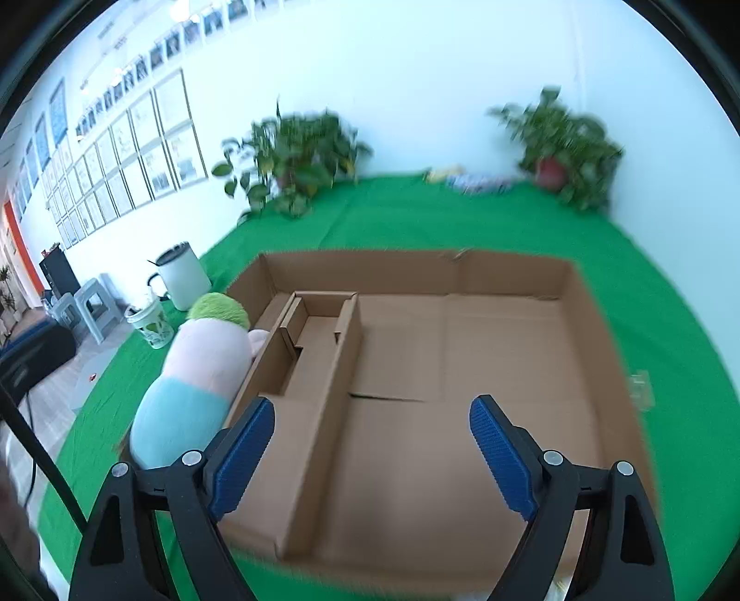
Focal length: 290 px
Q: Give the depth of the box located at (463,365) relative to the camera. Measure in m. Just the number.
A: 0.308
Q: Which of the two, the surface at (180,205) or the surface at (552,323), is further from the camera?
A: surface at (180,205)
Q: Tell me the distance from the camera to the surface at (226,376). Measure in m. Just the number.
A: 0.218
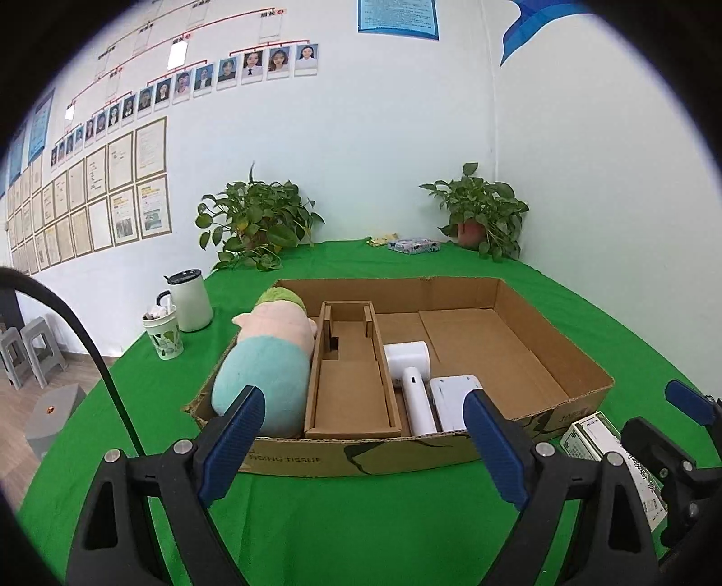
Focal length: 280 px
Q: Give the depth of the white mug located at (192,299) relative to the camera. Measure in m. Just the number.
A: 0.460
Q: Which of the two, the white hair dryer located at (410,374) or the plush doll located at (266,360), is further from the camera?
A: white hair dryer
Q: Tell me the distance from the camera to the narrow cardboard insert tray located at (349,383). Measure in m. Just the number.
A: 0.288
